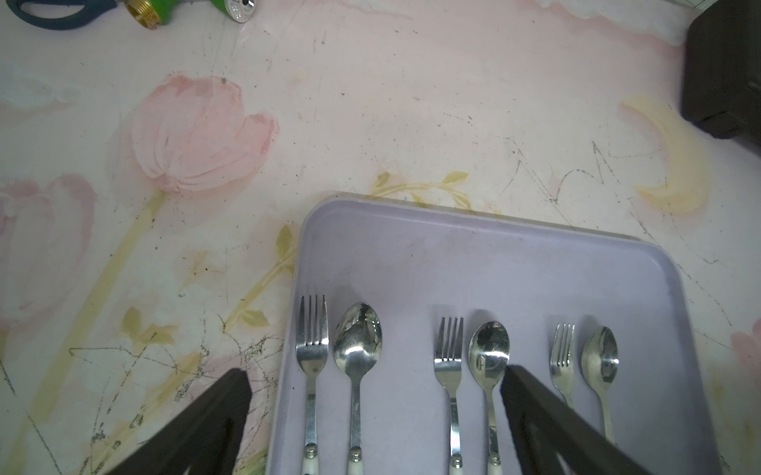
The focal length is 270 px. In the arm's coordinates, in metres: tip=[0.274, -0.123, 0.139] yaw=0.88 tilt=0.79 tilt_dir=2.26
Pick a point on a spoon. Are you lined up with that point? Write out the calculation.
Spoon: pixel (358, 345)
Where the gripper would land if lowered vertically: (349, 351)
Offset right in the image: about 0.007 m
Offset up in the image: about 0.004 m
Image right, in the arm's axes = (cos(yaw), sin(yaw)) = (cos(0.88), sin(0.88)) = (0.637, 0.771)
Image up, in the arm's axes = (-sin(yaw), cos(yaw)) = (-0.771, 0.637)
Move = offset right * image right + offset up * image up = 0.007 * (0.637, 0.771) + 0.004 * (-0.771, 0.637) = (0.001, 0.008) m
New position = tip + move = (0.274, -0.123) + (0.001, 0.008) = (0.275, -0.115) m
Length of the move = sqrt(0.001^2 + 0.008^2) = 0.008 m
Lined up (within 0.02 m)? 0.008 < 0.02, so yes
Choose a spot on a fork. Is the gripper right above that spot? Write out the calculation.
Fork: pixel (313, 325)
Where the gripper would land if lowered vertically: (349, 351)
Offset right in the image: about -0.027 m
Offset up in the image: about 0.017 m
Image right, in the arm's axes = (cos(yaw), sin(yaw)) = (cos(0.88), sin(0.88)) = (0.637, 0.771)
Image up, in the arm's axes = (-sin(yaw), cos(yaw)) = (-0.771, 0.637)
Move = offset right * image right + offset up * image up = -0.027 * (0.637, 0.771) + 0.017 * (-0.771, 0.637) = (-0.030, -0.010) m
New position = tip + move = (0.274, -0.123) + (-0.030, -0.010) = (0.244, -0.133) m
Length of the move = sqrt((-0.030)^2 + (-0.010)^2) = 0.032 m
Lined up (within 0.02 m)? 0.032 >= 0.02, so no
